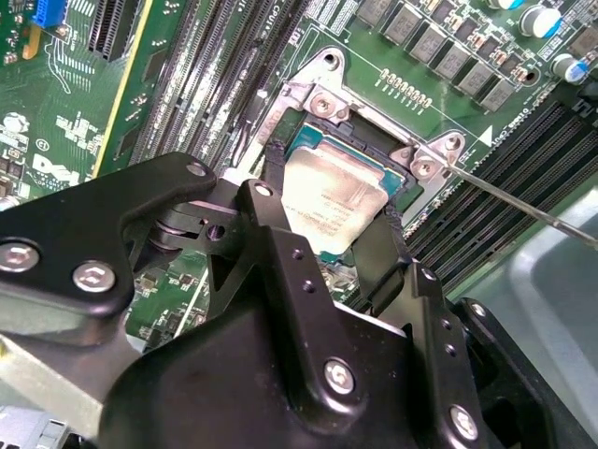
further back: the thin locking lever at pixel (522, 208) or the point at (277, 104): The point at (277, 104).
further back: the point at (484, 193) or the point at (231, 212): The point at (484, 193).
further back: the cpu at pixel (334, 197) or the point at (121, 230): The cpu at pixel (334, 197).
